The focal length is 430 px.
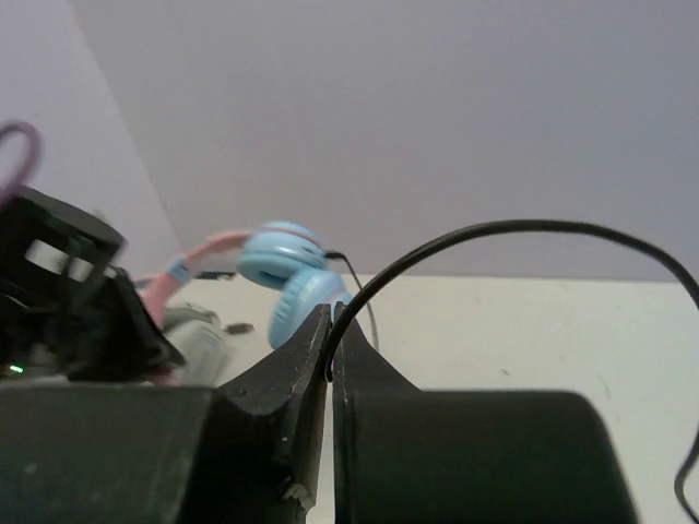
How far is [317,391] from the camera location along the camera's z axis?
7.9 centimetres

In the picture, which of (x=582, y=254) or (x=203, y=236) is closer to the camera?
(x=582, y=254)

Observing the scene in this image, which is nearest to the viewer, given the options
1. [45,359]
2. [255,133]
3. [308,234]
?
[45,359]

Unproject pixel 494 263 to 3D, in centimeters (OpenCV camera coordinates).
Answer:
(24.0, -0.8, 71.1)

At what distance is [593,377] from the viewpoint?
1.645 feet

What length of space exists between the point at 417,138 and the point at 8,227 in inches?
21.06

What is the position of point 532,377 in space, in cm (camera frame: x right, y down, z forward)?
(22.4, 13.3, 52.2)

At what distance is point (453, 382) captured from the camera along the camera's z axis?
0.545 metres

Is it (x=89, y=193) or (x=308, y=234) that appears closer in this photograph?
(x=308, y=234)

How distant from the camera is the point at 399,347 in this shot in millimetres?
627

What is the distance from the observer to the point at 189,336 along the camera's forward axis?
2.026ft

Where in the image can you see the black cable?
(492,228)

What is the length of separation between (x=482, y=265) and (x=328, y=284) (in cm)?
42.2

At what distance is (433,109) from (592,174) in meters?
0.237

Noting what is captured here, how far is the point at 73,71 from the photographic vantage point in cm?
77.0

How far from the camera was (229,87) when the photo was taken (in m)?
0.729

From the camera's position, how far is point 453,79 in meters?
0.585

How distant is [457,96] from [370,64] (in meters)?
0.133
